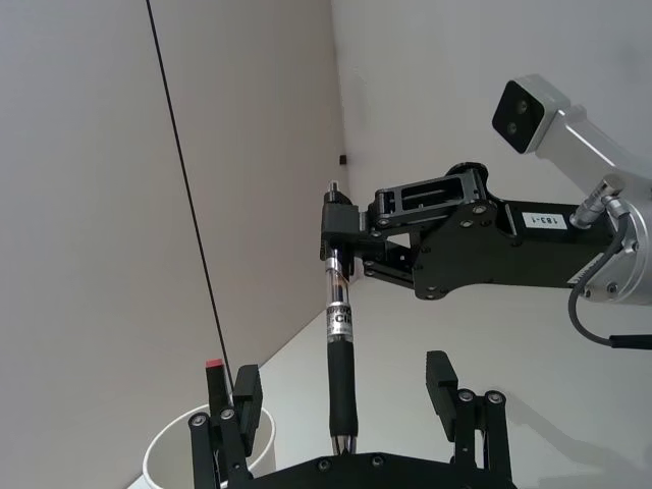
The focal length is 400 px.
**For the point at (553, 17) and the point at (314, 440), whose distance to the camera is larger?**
The point at (553, 17).

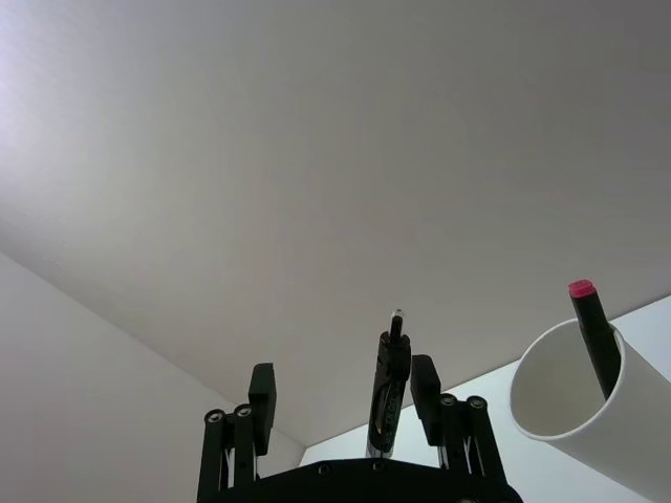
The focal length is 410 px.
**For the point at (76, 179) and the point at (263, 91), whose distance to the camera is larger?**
The point at (76, 179).

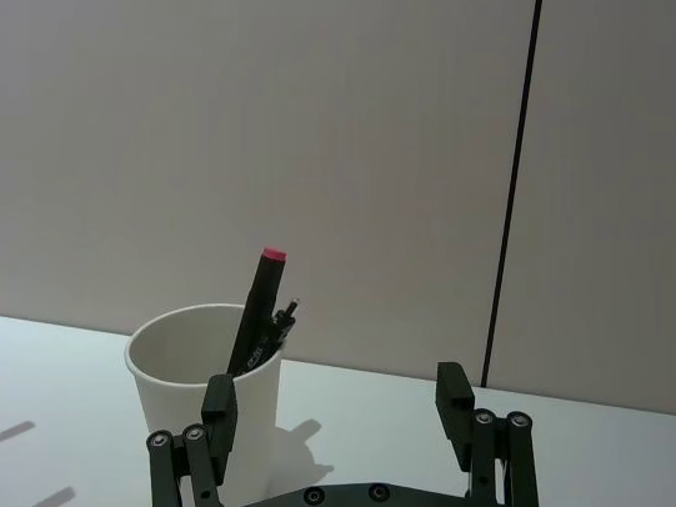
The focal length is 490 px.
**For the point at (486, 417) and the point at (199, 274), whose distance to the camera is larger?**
The point at (199, 274).

